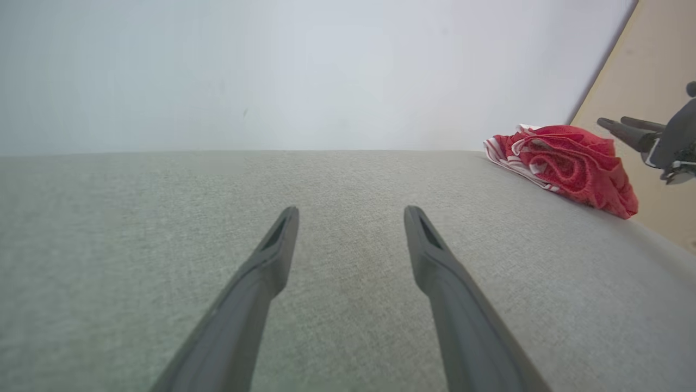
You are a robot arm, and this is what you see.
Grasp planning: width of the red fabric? 8.8 cm.
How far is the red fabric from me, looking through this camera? 32.8 cm.
